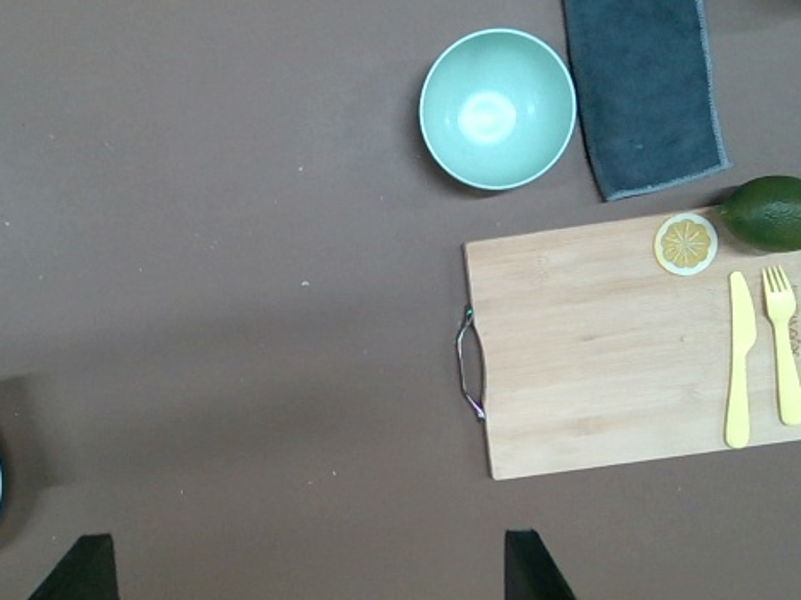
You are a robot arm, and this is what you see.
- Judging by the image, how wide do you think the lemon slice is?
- 5.9 cm
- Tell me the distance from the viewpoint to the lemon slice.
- 61.4 cm
